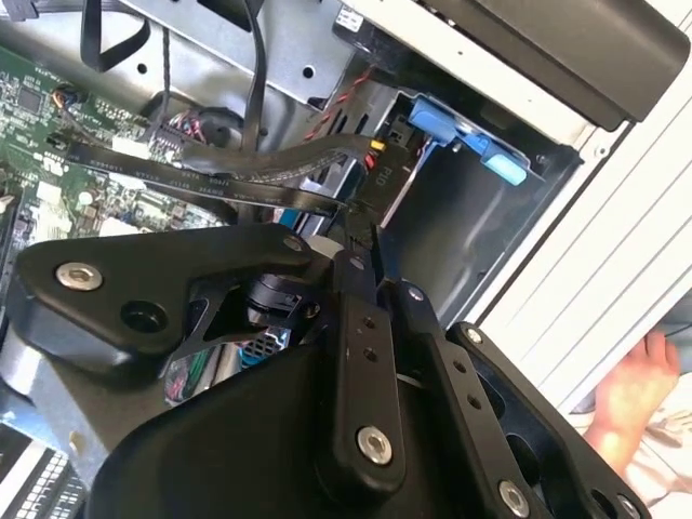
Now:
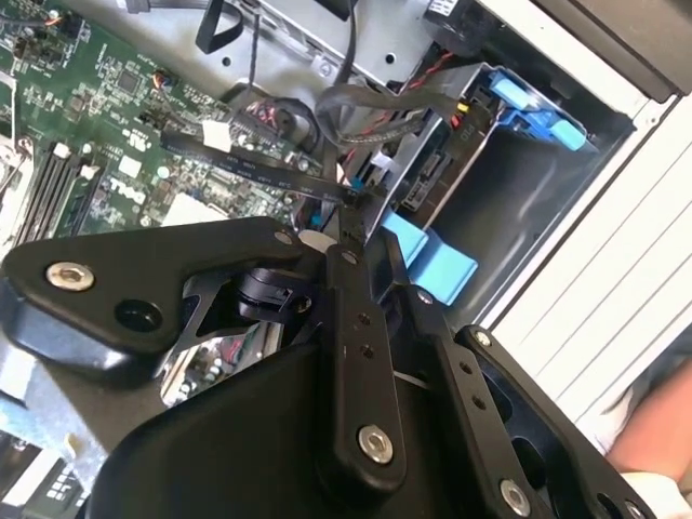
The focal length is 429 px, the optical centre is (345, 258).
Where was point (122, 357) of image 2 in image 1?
on the gripper
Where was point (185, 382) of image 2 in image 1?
hidden
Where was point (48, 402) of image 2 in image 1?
on the gripper
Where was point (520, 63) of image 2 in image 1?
[445, 86]
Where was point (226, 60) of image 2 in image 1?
[141, 66]
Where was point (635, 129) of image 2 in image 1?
[582, 162]
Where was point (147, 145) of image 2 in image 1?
[64, 168]
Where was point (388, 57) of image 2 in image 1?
[306, 71]
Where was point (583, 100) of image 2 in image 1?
[519, 130]
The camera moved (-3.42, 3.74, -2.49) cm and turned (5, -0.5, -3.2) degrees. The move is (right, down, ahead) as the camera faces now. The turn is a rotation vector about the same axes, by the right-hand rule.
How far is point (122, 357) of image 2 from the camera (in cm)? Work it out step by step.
Match in image 1: it moves with the camera, so can't triangulate
Depth by eye ≈ 6.4 cm
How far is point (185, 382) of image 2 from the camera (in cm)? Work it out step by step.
Match in image 1: hidden, so can't triangulate
Depth by eye ≈ 37.0 cm
